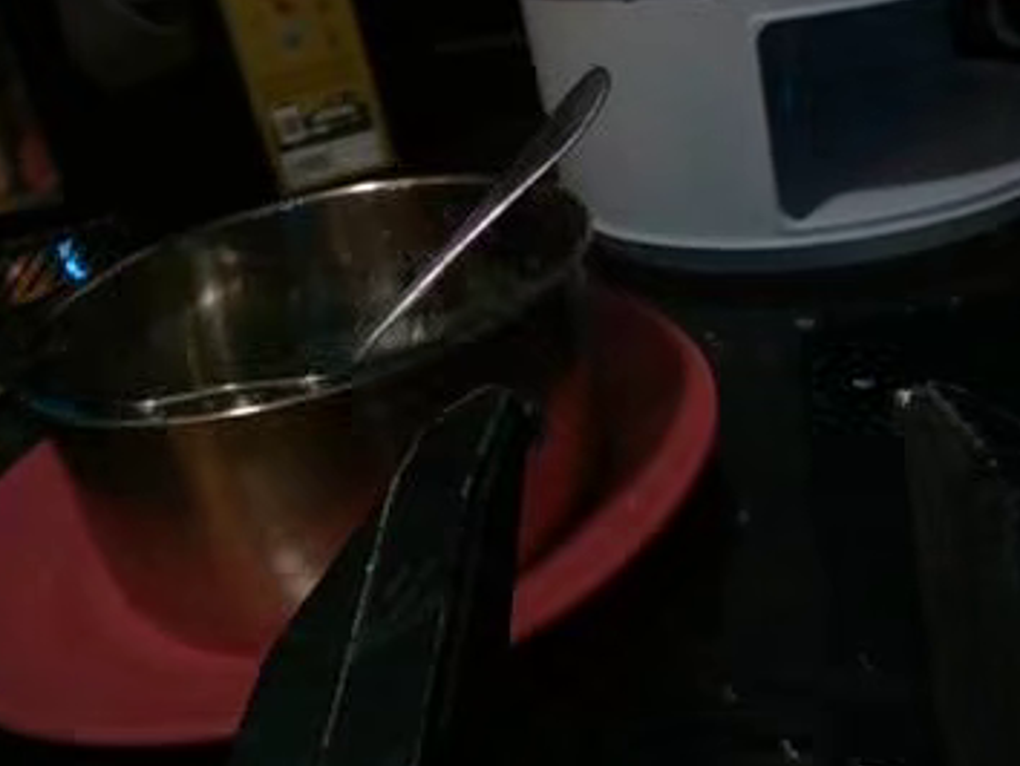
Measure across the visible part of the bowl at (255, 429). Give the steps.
Actual span ≈ 12.3 cm
Edges: (77, 488), (586, 320)
Span in the image = √((586 - 77)² + (488 - 320)²) = 536 px
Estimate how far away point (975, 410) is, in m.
0.099
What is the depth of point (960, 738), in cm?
8.7
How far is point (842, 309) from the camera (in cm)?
40.7
